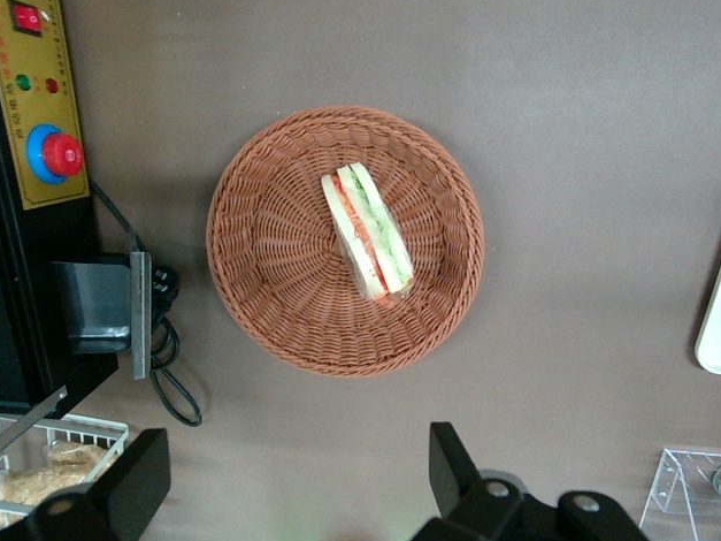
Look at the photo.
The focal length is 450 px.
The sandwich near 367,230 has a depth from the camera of 421 mm.
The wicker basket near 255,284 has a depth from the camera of 523 mm.
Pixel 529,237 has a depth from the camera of 499 mm.
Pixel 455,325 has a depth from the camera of 478 mm.
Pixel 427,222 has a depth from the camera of 490 mm.
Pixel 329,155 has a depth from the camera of 477 mm.
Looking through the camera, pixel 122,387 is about 609 mm away.
